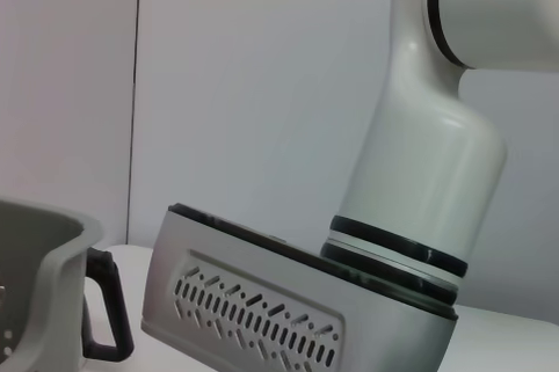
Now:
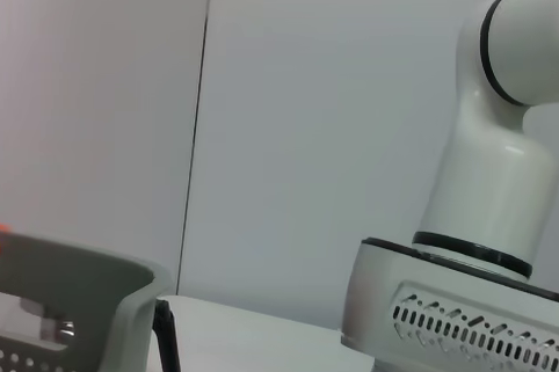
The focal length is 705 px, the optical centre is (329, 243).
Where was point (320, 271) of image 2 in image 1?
[272, 216]
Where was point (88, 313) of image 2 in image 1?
[15, 269]
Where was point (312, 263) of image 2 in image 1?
[263, 208]
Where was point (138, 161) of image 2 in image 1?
[73, 107]
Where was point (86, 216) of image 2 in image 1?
[20, 166]
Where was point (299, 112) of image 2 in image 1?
[242, 51]
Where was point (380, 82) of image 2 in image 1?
[325, 17]
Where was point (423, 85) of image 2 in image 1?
[370, 19]
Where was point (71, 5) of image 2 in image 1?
out of view
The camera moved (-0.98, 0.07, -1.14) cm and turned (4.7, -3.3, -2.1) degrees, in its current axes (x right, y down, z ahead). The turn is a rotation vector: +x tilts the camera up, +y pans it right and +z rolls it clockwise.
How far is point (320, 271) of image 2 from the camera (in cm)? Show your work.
In image 1: (272, 216)
Lens distortion: small
Corrected for the turn = (272, 216) rotated by (-4.7, 3.3, 2.1) degrees = (313, 273)
Parallax in x = 313 − 320 = -7 px, too small to triangulate
Depth by eye ≈ 94.5 cm
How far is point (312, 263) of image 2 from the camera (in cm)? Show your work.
In image 1: (263, 208)
Lens distortion: small
Corrected for the turn = (263, 208) rotated by (-4.7, 3.3, 2.1) degrees = (304, 264)
Parallax in x = 304 − 312 = -8 px, too small to triangulate
Depth by eye ≈ 94.5 cm
